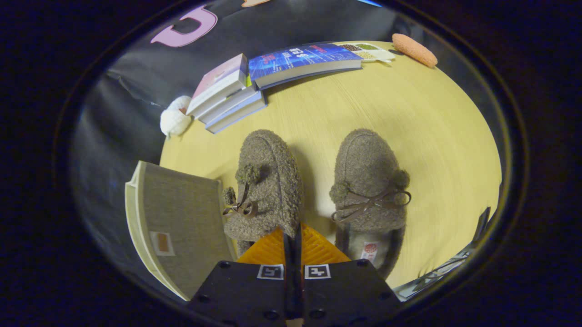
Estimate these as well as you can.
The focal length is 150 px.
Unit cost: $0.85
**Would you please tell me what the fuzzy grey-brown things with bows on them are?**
They are a pair of slippers.

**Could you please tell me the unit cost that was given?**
$0.85

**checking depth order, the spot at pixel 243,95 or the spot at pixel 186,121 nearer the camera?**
the spot at pixel 243,95

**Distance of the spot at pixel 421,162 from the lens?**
about 174 mm

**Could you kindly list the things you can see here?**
I can see a pair of slippers, some books, a grey-beige bin, a small white object, an orange-pink oblong object and a pink letter-like shape on a dark background.

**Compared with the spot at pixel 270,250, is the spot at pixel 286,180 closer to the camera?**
no

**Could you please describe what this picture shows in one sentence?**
A fisheye view from above a gripper shows a pair of fuzzy grey-brown slippers on a light wooden surface, with books, a fabric-like bin and a few small items around them.

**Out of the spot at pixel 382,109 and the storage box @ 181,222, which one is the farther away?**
the spot at pixel 382,109

